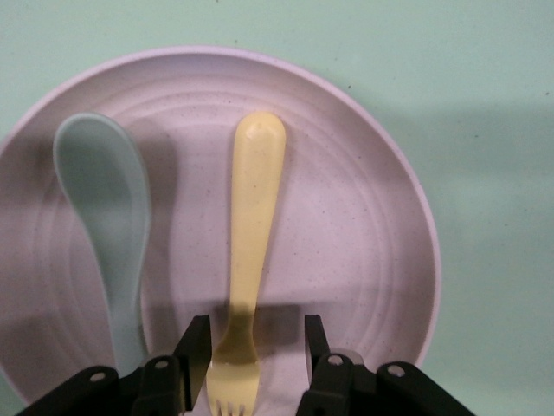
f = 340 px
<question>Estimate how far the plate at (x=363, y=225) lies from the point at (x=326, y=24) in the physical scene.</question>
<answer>roughly 91 millimetres</answer>
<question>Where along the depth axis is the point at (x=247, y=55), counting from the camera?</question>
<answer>roughly 127 millimetres</answer>
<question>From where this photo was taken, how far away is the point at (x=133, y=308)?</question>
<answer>roughly 156 millimetres</answer>
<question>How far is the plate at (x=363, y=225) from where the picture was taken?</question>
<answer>roughly 160 millimetres</answer>
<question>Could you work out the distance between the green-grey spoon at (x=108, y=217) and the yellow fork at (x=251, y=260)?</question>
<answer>roughly 66 millimetres</answer>
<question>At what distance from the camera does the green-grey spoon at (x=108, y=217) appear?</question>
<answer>roughly 148 millimetres</answer>
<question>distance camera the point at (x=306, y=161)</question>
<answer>roughly 154 millimetres</answer>
